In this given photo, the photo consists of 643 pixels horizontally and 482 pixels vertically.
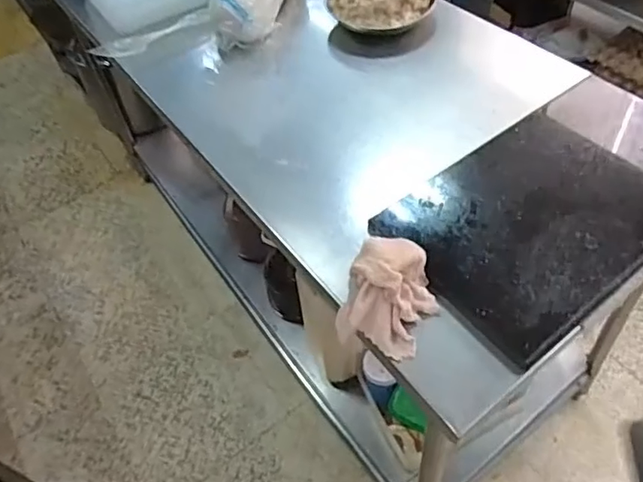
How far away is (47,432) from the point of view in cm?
162.6

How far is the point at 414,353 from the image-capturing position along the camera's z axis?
729 millimetres

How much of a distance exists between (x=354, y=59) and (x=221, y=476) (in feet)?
3.641

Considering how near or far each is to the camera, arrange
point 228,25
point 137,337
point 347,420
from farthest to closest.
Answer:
point 137,337, point 347,420, point 228,25

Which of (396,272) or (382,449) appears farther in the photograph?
(382,449)

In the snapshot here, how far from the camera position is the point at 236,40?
4.047 ft

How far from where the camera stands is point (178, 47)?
1.303 metres

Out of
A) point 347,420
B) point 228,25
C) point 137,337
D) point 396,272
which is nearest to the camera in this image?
point 396,272

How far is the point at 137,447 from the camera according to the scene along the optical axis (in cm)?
158.8

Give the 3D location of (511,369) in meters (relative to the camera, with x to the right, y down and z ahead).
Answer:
(0.238, 0.160, 0.699)

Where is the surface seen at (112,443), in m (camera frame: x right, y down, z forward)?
(-0.570, 0.551, 1.604)

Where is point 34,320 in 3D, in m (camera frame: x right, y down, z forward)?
(-0.935, 0.258, 1.899)

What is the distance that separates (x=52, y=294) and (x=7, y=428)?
42.9cm

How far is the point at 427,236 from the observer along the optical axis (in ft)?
2.701

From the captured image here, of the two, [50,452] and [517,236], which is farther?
[50,452]

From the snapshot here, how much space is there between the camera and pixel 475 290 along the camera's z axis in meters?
0.757

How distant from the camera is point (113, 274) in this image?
199.9 centimetres

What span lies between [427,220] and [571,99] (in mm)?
438

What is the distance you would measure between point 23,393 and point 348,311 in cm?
139.5

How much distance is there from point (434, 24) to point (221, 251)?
0.935 meters

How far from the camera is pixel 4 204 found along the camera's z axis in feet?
7.299

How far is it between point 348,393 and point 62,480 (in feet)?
2.559

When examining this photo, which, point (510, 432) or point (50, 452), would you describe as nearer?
point (510, 432)
